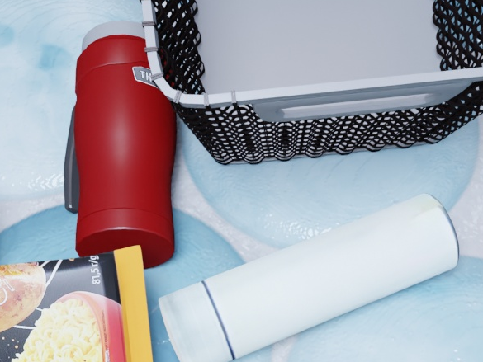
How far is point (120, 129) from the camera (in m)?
0.59
